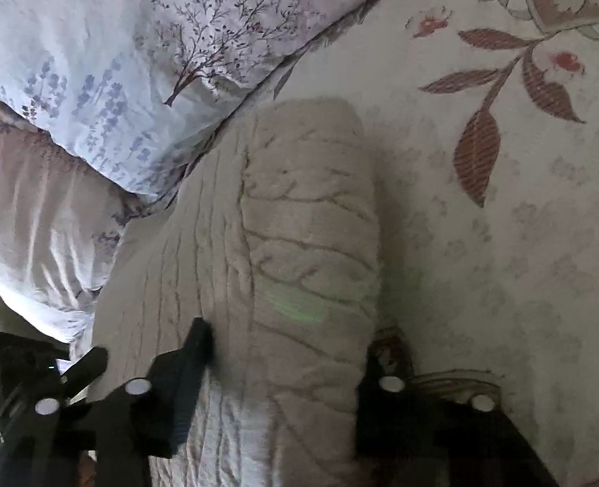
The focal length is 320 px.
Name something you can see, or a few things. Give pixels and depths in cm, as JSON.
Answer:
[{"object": "garment", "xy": [306, 240], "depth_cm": 9.4}]

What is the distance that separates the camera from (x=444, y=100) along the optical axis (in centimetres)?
11.6

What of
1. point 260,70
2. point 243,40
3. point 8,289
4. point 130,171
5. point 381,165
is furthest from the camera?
point 8,289

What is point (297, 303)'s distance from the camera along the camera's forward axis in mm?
89

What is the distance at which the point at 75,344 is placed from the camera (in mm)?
614

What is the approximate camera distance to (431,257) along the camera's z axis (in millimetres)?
105

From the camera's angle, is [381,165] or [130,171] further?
[130,171]

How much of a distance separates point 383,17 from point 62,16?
0.713 ft

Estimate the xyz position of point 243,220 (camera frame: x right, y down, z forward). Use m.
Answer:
(-0.020, -0.008, 0.110)

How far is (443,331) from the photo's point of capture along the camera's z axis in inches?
3.71

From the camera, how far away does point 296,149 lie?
0.109 meters

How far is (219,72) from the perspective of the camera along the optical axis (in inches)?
7.89

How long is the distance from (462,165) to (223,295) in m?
0.098

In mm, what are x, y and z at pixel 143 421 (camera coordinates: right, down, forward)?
(-38, 45, 63)

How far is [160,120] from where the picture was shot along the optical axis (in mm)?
226

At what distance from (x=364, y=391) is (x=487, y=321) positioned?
4.4cm

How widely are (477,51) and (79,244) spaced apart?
16.27 inches

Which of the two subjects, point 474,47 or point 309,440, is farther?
point 474,47
